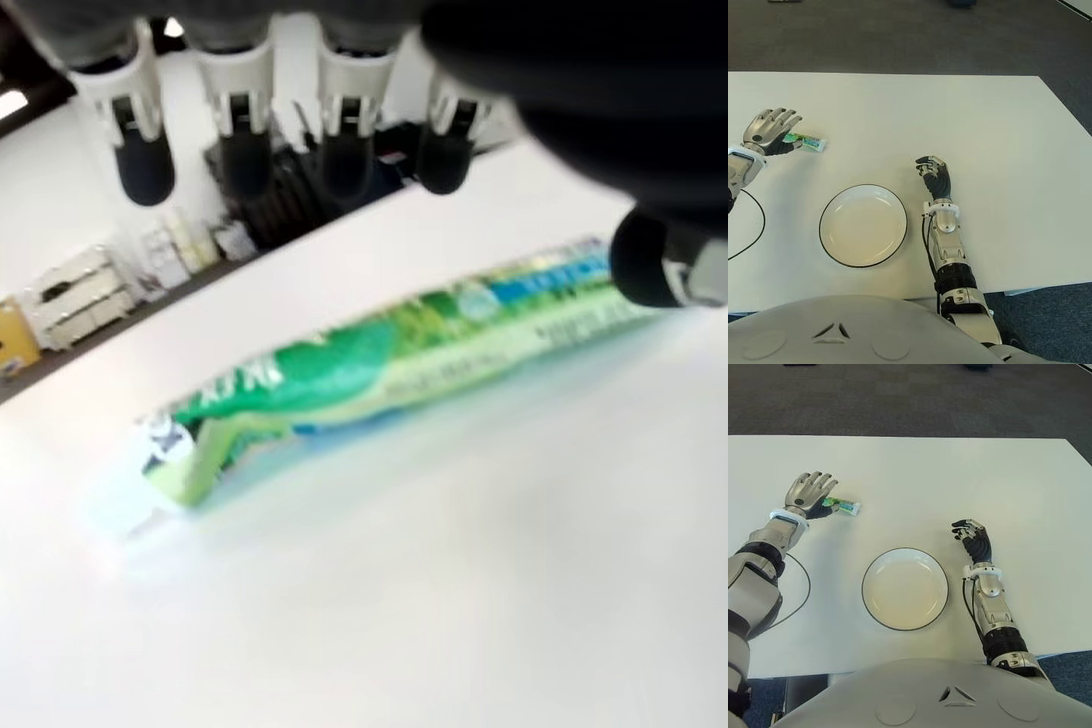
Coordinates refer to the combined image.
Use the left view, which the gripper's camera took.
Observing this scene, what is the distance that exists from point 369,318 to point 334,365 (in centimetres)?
1.5

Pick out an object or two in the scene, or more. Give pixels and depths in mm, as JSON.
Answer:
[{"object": "tube", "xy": [384, 372], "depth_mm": 140}]

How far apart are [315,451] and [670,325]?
9.3 cm

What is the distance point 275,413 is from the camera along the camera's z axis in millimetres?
139

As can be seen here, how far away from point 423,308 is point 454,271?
4.80 inches

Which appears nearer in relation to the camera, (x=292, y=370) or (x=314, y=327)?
(x=292, y=370)

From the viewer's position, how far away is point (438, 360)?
0.141 meters

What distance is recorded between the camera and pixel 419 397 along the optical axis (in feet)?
0.480

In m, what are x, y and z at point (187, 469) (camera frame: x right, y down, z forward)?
(-0.039, 0.024, 0.137)

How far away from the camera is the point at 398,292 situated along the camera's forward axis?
0.857 feet

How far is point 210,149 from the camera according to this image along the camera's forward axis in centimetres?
551.4

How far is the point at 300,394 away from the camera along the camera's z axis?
0.139 meters

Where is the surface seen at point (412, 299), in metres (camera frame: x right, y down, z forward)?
(0.011, -0.015, 0.148)

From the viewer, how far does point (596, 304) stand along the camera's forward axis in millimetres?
142

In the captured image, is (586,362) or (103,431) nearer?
(586,362)

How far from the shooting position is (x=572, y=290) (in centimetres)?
14.2

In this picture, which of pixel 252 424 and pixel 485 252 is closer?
pixel 252 424

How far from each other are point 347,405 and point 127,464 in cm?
5.2
